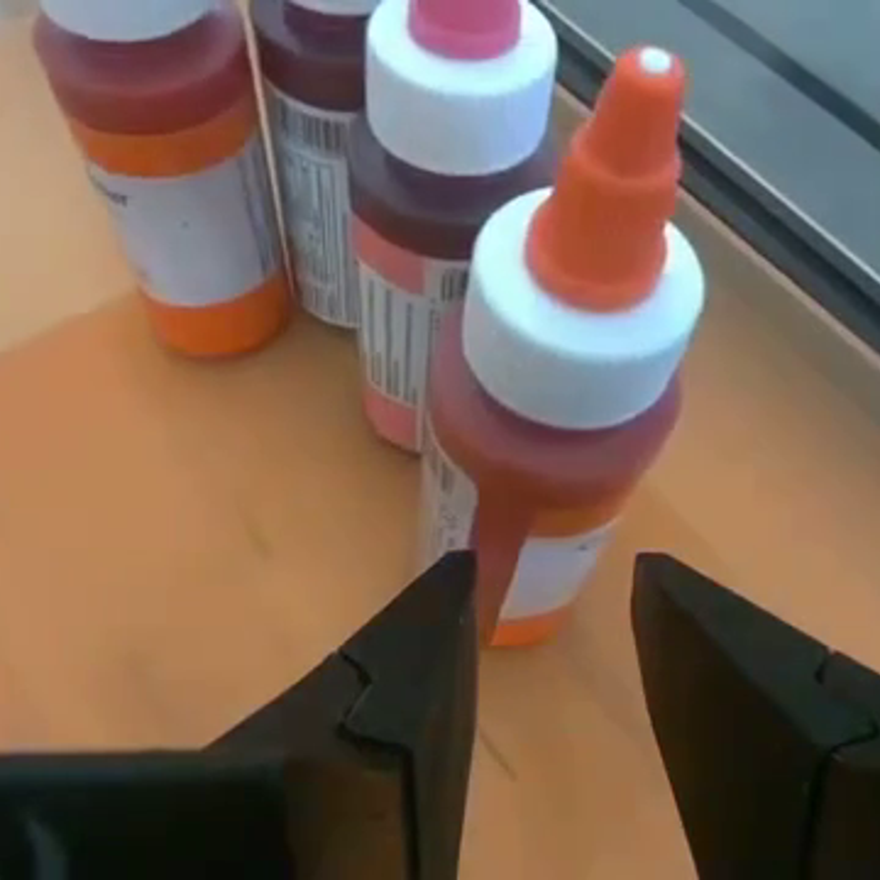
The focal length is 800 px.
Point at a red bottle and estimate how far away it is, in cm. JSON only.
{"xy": [145, 62], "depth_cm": 13.2}
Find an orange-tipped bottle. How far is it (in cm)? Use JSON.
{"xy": [558, 355], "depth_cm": 9.1}
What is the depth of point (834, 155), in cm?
149.0
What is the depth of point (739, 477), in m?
0.190
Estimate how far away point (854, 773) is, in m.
0.055
